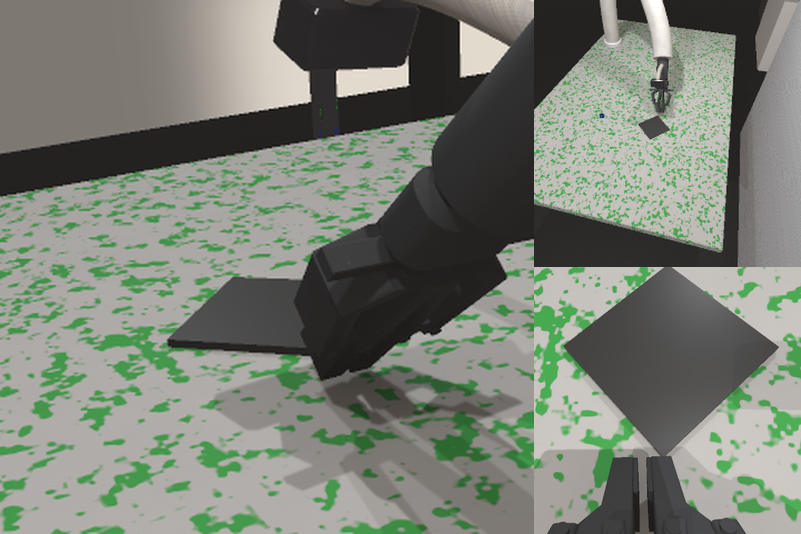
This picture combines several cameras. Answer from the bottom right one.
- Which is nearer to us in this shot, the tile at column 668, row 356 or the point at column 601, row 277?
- the tile at column 668, row 356
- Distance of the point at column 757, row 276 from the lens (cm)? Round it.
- 15 centimeters
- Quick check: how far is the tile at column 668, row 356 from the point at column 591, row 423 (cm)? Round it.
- 5 centimeters
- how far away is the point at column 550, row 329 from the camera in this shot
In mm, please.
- 140 millimeters
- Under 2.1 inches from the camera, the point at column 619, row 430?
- no
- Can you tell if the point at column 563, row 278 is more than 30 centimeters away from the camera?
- no
